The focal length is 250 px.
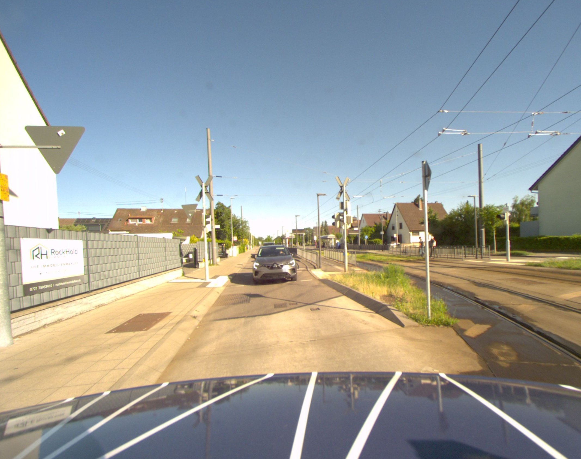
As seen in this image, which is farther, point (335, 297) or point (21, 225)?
point (21, 225)

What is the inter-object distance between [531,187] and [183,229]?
1869 inches

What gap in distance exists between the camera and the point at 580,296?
5.55 meters

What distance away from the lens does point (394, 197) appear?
22.3 m

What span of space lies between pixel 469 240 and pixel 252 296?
1195 inches

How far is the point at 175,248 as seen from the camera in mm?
12744

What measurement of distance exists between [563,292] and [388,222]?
195ft

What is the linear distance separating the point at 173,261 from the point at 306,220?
4936 cm

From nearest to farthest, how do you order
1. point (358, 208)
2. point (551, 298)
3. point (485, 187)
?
1. point (551, 298)
2. point (485, 187)
3. point (358, 208)

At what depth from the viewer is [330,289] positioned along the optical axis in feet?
27.9

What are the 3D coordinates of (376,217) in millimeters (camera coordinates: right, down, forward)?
(25122, -3511, 70098)

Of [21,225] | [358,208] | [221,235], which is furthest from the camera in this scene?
[358,208]

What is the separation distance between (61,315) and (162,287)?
18.5ft

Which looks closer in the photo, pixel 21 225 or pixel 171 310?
pixel 171 310

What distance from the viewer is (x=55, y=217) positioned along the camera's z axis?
1286 centimetres

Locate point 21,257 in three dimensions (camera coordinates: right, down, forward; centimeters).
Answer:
(-458, 51, 475)

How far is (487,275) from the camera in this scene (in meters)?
9.48

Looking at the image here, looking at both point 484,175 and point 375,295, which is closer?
point 375,295

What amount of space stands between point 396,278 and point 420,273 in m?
3.76

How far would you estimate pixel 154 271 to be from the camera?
10198 millimetres

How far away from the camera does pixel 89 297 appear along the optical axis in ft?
21.1

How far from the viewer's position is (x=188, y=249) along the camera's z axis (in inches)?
995

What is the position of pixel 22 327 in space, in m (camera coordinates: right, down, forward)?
(-4.46, 1.66, 4.54)
